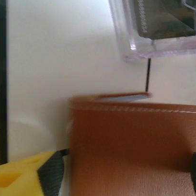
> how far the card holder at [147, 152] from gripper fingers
0.4 in
